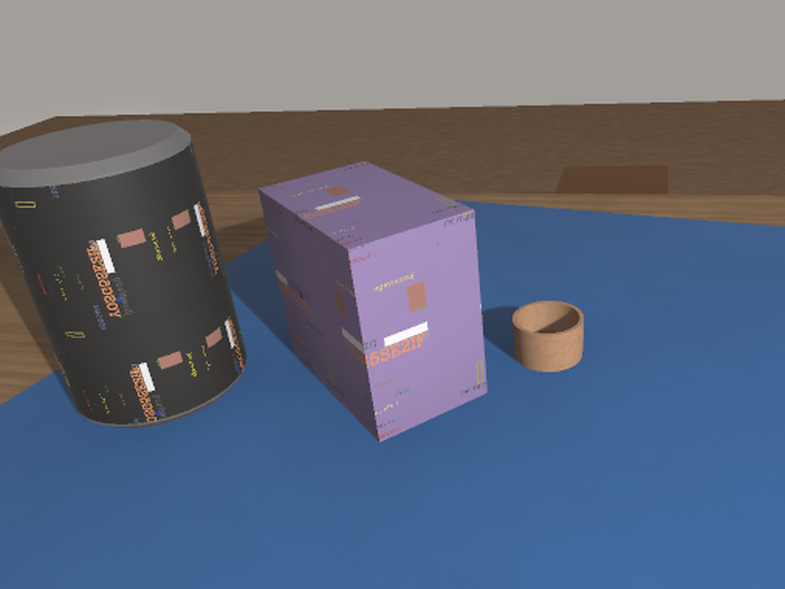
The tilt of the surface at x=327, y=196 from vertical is 90 deg.
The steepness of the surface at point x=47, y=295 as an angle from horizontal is 90 deg.
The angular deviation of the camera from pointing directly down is 63 deg.
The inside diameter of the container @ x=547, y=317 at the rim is 3 centimeters.
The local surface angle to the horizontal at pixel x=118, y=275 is 90 deg.
